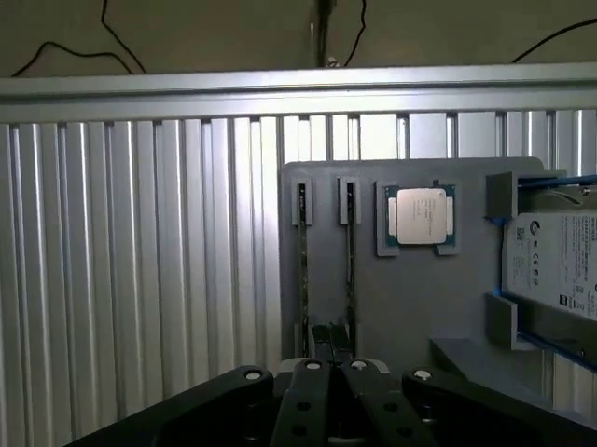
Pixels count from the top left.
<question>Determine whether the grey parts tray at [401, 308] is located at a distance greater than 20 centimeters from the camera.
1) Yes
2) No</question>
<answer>1</answer>
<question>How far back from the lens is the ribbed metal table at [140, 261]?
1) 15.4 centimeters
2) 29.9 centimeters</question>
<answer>2</answer>
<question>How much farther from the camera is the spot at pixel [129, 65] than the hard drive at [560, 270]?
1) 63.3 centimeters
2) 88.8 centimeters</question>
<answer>2</answer>
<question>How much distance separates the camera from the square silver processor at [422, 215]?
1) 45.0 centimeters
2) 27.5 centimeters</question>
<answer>2</answer>
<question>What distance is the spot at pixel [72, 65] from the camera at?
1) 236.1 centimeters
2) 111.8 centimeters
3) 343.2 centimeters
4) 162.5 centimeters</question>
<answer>2</answer>
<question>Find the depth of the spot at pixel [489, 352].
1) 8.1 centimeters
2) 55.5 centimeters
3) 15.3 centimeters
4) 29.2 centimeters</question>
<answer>4</answer>
